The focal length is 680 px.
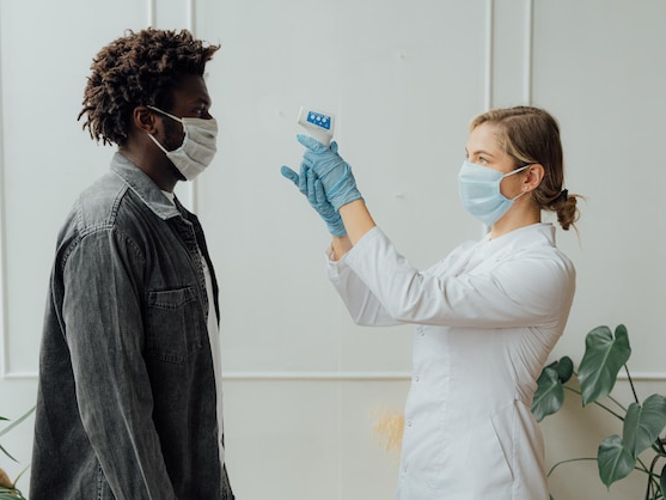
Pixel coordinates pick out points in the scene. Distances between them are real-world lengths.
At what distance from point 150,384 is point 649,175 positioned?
6.17 feet

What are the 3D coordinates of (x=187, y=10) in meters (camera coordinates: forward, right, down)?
(2.19, -0.47, -0.77)

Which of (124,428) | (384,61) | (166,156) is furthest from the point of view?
(384,61)

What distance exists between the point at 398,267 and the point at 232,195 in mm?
1066

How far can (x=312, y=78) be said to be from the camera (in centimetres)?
223

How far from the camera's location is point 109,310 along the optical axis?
998 millimetres

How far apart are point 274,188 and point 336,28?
56 centimetres

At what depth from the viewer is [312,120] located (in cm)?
142

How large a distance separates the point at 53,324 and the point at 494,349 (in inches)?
33.3

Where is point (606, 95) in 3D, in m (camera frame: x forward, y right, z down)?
(2.27, 0.91, -0.52)

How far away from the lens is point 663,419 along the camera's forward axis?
1.90 m

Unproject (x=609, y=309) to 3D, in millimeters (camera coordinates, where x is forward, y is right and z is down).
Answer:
(2311, 940, 201)

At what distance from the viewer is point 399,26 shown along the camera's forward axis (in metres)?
2.22

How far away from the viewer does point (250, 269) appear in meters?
2.26

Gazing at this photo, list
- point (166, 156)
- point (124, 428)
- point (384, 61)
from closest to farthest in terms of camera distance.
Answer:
1. point (124, 428)
2. point (166, 156)
3. point (384, 61)

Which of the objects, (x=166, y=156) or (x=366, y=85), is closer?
(x=166, y=156)

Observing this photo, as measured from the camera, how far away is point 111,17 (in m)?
2.21

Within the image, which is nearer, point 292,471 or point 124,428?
point 124,428

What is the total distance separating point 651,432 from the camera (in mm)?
1894

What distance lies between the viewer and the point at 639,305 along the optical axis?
2315 millimetres

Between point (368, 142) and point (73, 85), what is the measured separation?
0.99m

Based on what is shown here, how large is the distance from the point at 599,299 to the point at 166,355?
1.69 metres

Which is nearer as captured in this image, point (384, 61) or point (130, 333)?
point (130, 333)
